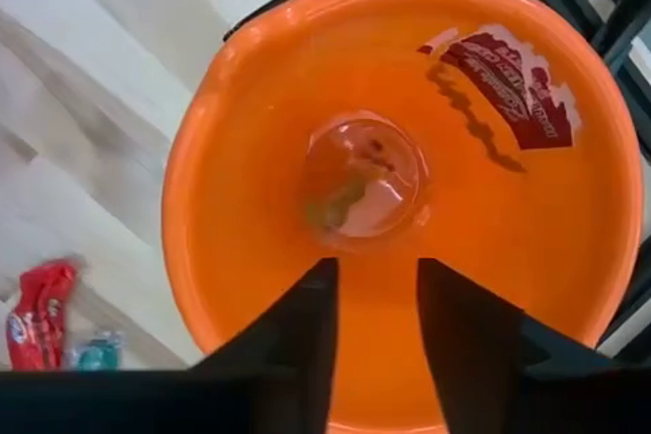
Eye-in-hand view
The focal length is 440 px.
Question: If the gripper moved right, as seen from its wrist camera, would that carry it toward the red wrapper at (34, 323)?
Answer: no

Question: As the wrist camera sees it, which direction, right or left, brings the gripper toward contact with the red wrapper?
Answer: left

